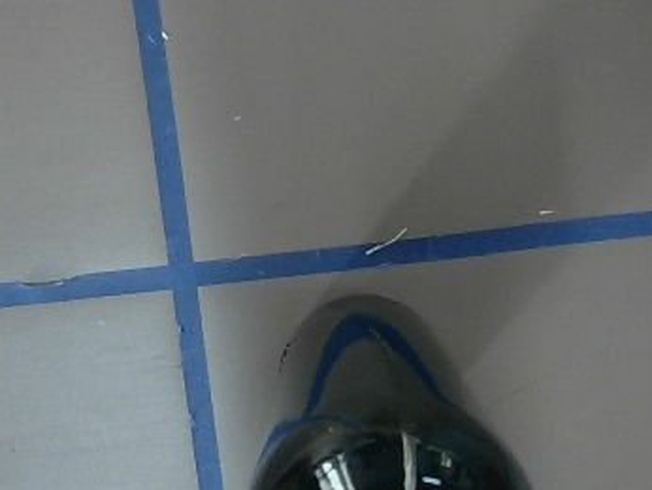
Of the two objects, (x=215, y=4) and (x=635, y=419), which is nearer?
(x=215, y=4)

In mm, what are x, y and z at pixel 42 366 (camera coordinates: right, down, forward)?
(-115, 49, 353)

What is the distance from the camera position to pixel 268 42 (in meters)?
0.336

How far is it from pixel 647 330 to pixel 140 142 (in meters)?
0.215

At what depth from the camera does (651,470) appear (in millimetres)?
359

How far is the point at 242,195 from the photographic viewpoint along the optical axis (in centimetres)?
34.3

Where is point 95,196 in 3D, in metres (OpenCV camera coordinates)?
(-0.091, -0.019, 0.343)

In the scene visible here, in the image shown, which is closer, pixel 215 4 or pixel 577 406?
pixel 215 4

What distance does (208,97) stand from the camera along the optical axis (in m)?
0.338

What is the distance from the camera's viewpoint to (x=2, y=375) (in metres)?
0.353

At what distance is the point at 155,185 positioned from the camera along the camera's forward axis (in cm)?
34.3

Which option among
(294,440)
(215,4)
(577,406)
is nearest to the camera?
(294,440)

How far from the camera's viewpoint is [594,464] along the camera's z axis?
0.359 metres

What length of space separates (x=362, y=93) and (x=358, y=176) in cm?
3.2

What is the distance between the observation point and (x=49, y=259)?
1.137 ft

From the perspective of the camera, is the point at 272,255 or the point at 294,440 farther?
the point at 272,255

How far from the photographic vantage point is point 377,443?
0.194m

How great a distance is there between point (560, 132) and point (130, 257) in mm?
175

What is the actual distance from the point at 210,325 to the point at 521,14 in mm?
171

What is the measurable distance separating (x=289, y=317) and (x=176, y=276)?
4.8 centimetres

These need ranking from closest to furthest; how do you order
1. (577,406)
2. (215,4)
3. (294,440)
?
1. (294,440)
2. (215,4)
3. (577,406)

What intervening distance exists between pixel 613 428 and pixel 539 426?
0.030 meters

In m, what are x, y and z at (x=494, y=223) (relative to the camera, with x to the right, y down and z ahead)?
(0.067, -0.008, 0.345)
